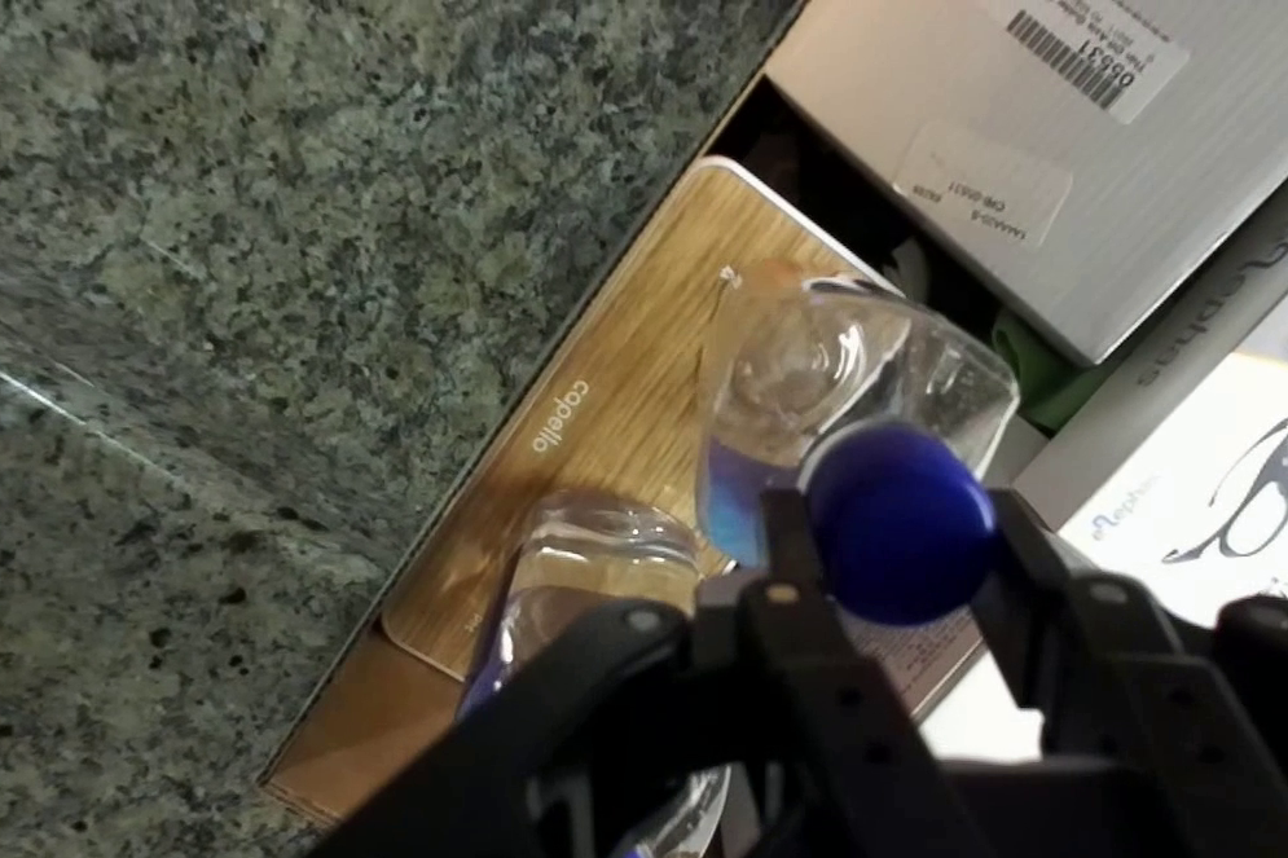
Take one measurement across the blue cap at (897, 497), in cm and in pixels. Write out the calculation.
Real size ≈ 3.4 cm
Edge pixels: (879, 424), (928, 622)
Size in the image = √((928 - 879)² + (622 - 424)²) = 204 px
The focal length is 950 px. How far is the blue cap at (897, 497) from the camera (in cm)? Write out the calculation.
Distance = focal length · real size / size in the image = 950 · 3.4 / 204 = 15.8 cm
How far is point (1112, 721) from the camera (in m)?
0.103
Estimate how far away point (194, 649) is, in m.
0.388
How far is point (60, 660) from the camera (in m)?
0.384
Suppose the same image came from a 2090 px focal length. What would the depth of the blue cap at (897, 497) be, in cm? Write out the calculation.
Distance = focal length · real size / size in the image = 2090 · 3.4 / 204 = 34.8 cm
